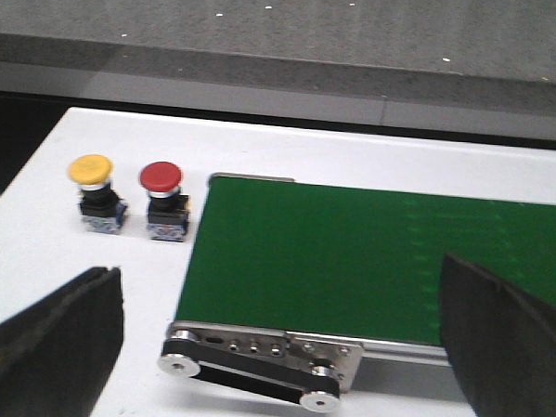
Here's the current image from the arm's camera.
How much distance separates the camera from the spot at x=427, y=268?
about 352 millimeters
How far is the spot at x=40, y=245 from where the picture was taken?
about 438 millimeters
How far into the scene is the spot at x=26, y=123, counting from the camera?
about 649 millimeters
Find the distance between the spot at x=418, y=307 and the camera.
about 326 millimeters
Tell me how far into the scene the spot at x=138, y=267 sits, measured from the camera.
about 425 millimeters
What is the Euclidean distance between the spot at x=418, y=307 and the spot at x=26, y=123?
about 590 millimeters
